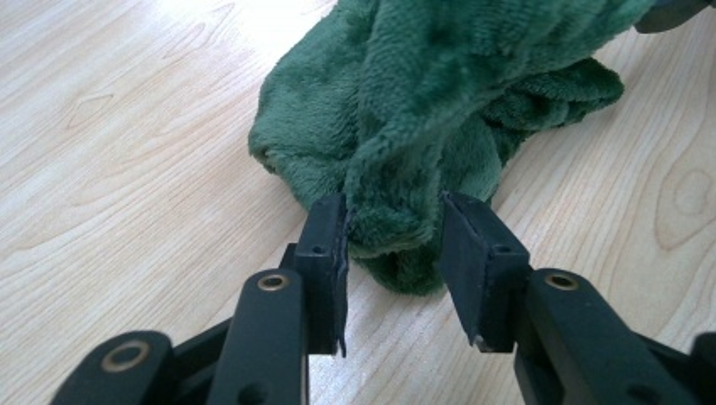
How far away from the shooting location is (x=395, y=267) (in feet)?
0.41

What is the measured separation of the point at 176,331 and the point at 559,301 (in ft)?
0.47

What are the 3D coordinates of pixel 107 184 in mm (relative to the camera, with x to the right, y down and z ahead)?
(-129, -9, 188)

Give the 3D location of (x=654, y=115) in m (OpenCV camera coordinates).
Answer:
(0.141, -0.041, 0.172)

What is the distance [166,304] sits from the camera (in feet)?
0.51

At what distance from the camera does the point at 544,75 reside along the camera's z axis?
0.15 m

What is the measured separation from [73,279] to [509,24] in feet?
0.67

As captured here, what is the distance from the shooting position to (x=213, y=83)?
0.21m

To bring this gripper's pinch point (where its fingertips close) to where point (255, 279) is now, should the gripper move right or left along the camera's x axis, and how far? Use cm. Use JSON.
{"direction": "left", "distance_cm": 3.0}

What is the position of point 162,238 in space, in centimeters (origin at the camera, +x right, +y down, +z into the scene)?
(-9.1, 1.7, 17.1)

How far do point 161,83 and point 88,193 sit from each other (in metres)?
0.08

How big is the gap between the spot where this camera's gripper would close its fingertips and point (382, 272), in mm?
29

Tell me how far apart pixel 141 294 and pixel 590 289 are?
167 mm

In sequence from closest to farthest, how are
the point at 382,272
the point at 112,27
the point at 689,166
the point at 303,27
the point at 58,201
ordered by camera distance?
the point at 382,272
the point at 689,166
the point at 58,201
the point at 303,27
the point at 112,27

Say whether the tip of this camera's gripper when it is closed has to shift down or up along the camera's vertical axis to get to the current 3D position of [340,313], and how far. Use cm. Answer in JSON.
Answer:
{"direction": "down", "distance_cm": 1.9}

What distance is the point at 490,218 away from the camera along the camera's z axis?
85 millimetres

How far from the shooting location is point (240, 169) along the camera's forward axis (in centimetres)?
18.4

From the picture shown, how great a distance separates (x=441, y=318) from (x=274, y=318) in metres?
0.10

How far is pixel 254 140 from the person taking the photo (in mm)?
133

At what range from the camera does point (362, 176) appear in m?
0.09

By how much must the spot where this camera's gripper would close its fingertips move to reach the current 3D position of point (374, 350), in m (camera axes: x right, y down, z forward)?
(-0.004, 0.050, 0.026)

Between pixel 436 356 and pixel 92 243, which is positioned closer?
pixel 436 356

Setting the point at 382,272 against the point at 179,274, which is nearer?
the point at 382,272

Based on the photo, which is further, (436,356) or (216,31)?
(216,31)

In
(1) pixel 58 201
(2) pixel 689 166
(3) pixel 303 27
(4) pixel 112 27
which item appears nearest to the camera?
(2) pixel 689 166

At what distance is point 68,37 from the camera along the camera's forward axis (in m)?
0.25

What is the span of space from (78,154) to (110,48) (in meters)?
0.09
